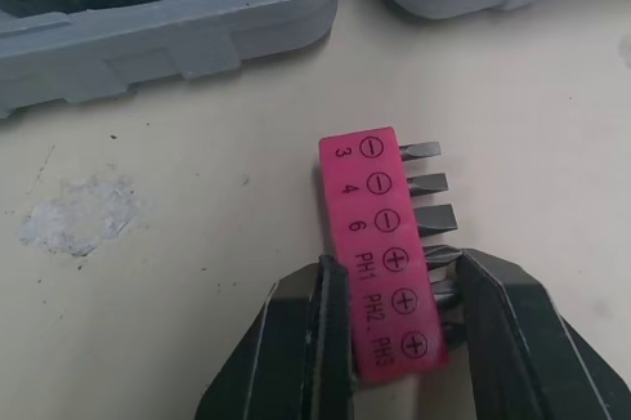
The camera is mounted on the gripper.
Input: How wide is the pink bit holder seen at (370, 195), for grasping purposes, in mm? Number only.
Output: 15
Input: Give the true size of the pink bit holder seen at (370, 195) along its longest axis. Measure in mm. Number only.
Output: 46
